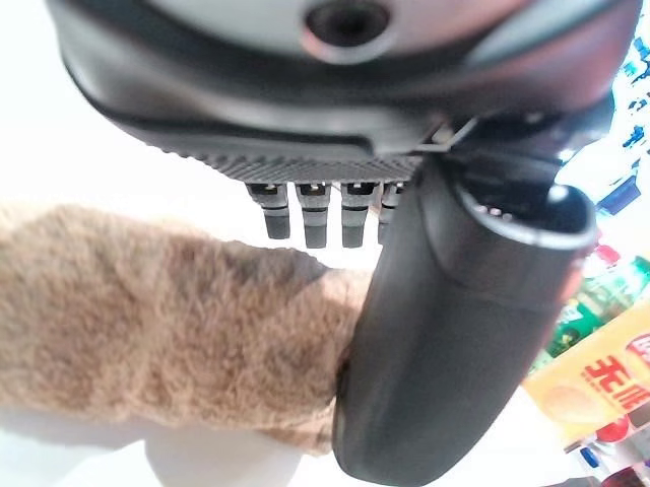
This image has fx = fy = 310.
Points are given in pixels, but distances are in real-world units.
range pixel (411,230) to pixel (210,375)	3.0 in
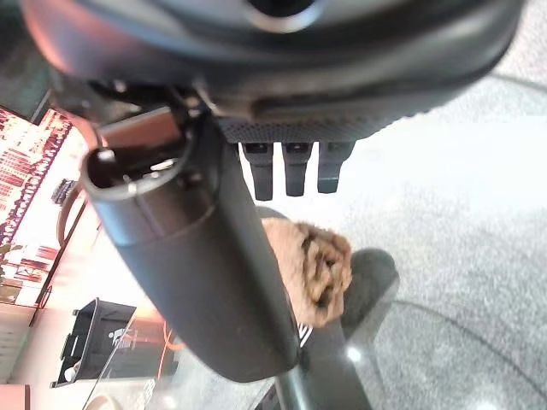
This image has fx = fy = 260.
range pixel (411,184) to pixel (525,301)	10.9 in
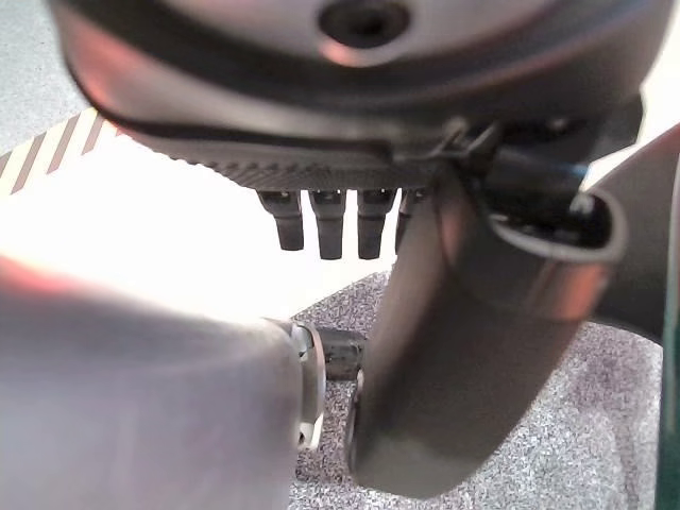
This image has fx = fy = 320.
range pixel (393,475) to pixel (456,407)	1.6 in
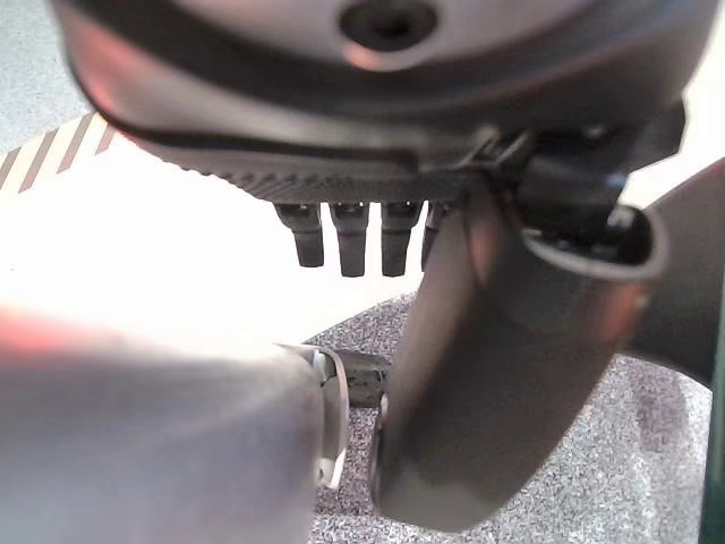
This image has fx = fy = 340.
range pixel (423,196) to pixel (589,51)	1.5 in
